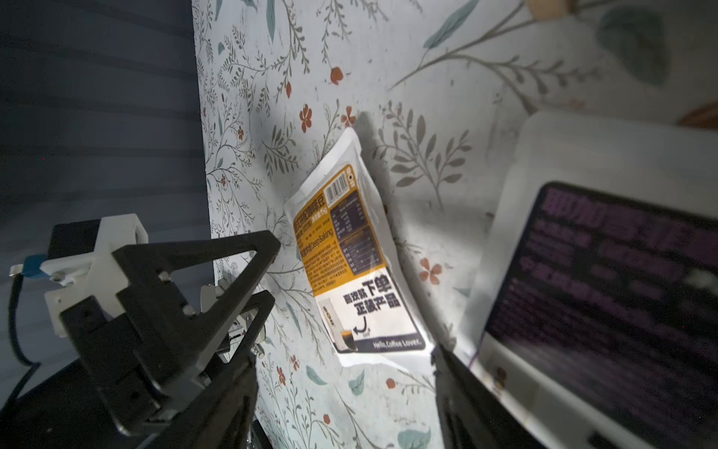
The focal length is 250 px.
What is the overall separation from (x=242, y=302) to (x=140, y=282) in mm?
45

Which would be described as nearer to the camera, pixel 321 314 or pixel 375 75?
pixel 375 75

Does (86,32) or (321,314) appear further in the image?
(86,32)

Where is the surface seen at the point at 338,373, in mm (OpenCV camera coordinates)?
(-7, 107, 189)

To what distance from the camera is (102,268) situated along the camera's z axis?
0.13m

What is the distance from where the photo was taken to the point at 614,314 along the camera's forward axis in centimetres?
6.7

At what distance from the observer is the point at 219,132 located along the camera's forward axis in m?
0.32

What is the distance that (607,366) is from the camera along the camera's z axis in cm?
6.9

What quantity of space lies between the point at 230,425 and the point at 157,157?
17.13 inches

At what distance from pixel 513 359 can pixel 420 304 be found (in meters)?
0.04

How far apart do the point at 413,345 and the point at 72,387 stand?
163 mm

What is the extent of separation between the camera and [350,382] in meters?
0.18

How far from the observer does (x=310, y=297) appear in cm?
20.5

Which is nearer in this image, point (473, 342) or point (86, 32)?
point (473, 342)

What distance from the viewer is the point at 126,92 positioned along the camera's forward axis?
35.5cm

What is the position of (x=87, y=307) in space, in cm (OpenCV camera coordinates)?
(-12.2, 3.8, 11.8)

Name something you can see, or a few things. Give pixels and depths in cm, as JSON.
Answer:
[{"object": "purple-labelled pouch", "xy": [602, 291], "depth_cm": 6.8}]

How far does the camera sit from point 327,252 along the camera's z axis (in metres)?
0.15
